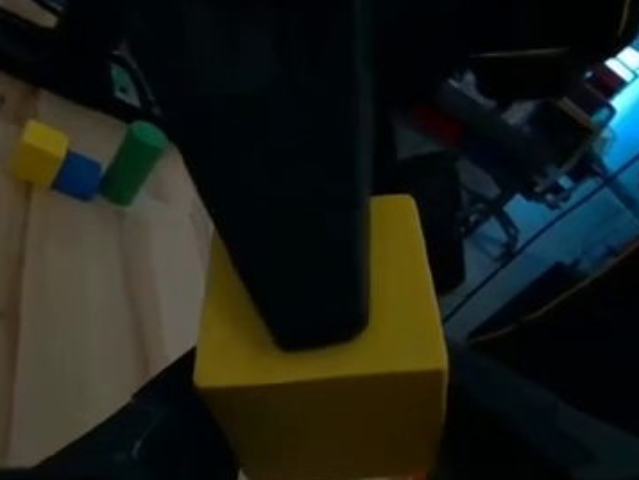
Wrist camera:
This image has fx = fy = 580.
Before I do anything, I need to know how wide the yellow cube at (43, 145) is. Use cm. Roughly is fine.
From the image, the width of the yellow cube at (43, 145) is estimated at 3 cm.
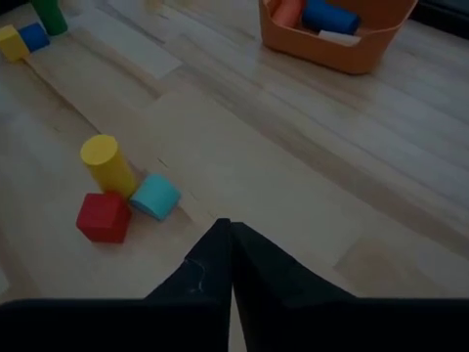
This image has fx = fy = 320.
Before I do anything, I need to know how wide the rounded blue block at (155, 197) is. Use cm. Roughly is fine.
From the image, the width of the rounded blue block at (155, 197) is estimated at 3 cm.
